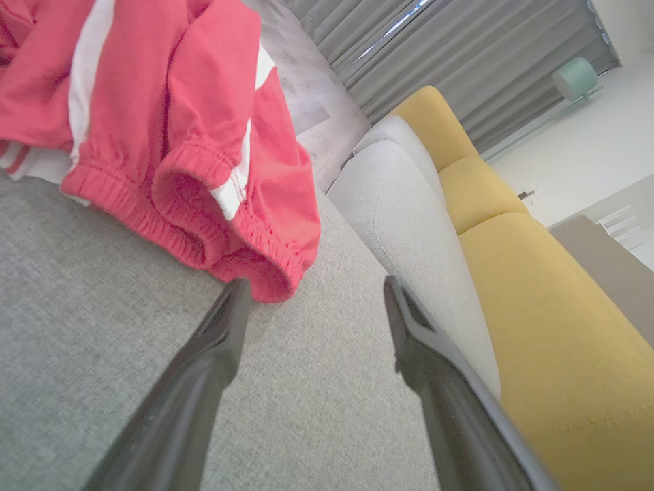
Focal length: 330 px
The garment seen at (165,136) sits 160 mm from the camera.
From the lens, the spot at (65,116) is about 139 mm away.
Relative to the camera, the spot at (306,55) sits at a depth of 2710 mm.
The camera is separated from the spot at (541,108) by 3261 mm.
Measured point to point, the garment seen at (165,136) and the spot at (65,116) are 40 mm apart.
